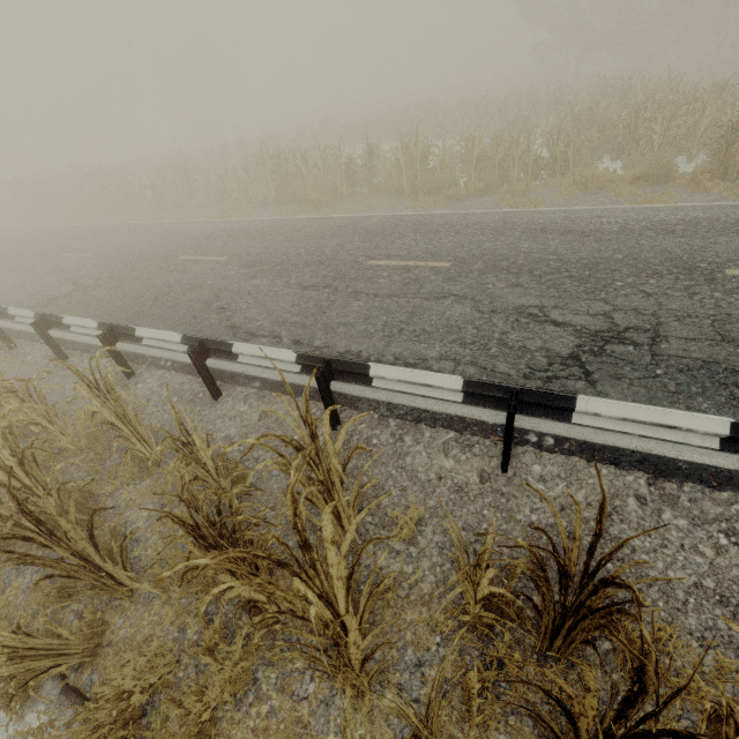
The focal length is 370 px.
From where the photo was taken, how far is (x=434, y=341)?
5.34 m

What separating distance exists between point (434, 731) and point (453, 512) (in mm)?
1685

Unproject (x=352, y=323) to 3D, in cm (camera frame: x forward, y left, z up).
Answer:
(606, 27, 75)

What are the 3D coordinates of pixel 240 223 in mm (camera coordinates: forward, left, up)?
(12469, 4345, 4929)

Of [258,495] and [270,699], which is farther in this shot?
[258,495]

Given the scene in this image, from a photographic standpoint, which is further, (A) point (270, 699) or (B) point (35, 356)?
(B) point (35, 356)

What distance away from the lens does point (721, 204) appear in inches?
299

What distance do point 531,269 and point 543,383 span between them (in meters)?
2.92

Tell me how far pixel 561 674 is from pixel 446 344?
3.65 metres

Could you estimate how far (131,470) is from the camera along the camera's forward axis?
4.43 m

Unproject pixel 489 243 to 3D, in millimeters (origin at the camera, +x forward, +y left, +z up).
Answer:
(7672, -2481, 2625)

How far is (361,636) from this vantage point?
9.33ft

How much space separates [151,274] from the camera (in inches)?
375

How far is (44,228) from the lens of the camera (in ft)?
58.0

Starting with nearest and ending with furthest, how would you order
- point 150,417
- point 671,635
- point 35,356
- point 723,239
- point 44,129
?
point 671,635
point 150,417
point 723,239
point 35,356
point 44,129

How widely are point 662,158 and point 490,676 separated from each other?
12706 mm

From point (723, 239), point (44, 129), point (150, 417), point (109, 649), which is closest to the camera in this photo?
point (109, 649)

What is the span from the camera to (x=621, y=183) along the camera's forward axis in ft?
32.9

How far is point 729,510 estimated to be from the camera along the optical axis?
3.10 metres

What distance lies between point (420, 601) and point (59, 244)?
17.7 m

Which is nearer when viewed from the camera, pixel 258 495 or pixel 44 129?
pixel 258 495

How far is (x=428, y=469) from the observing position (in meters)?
3.92

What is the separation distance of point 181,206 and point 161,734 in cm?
1978
